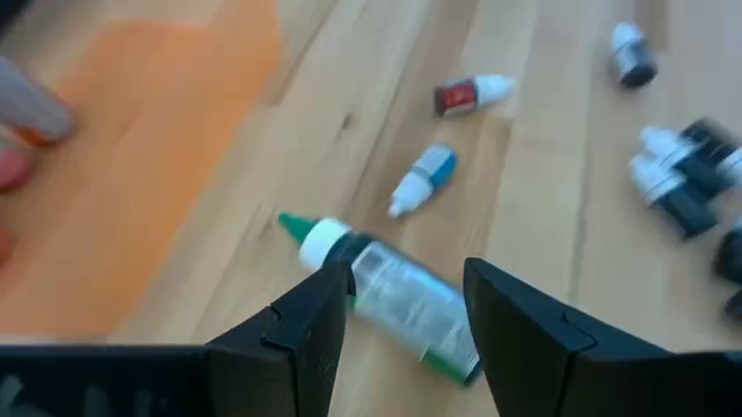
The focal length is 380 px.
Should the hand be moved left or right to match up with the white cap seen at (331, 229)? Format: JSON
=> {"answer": "left"}
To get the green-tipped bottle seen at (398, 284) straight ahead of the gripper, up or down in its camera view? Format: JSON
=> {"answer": "down"}
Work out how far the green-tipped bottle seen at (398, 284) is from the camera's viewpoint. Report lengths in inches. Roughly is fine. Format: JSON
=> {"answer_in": 6}
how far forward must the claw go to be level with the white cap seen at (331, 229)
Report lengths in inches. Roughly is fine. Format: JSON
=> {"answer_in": 3}
